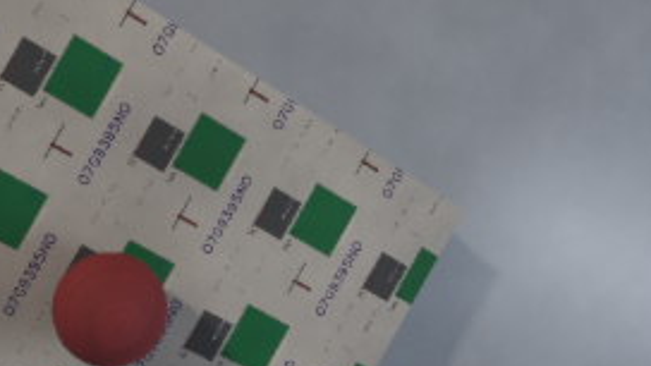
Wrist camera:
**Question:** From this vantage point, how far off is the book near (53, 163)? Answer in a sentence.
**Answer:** The range from the camera to the book near (53, 163) is 27.2 cm.

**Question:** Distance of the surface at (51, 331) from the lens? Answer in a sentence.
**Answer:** The surface at (51, 331) appears at a camera distance of 27.8 cm.

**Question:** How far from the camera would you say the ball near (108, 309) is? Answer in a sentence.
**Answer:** In this image, the depth of the ball near (108, 309) is roughly 24.7 cm.

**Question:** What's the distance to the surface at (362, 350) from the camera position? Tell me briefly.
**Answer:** The surface at (362, 350) is at a depth of 33.2 cm.

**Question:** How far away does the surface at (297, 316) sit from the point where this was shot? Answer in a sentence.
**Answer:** As far as I can tell, the surface at (297, 316) is 31.8 cm from the camera.

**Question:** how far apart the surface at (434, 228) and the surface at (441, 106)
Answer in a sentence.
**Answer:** The surface at (441, 106) lies at a distance from the surface at (434, 228) of about 6.0 cm.

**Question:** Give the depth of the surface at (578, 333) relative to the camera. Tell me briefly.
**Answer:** The depth at the surface at (578, 333) is 41.3 cm.

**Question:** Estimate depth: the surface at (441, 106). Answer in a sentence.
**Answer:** From the viewpoint of this photo, the surface at (441, 106) is 36.8 cm away.

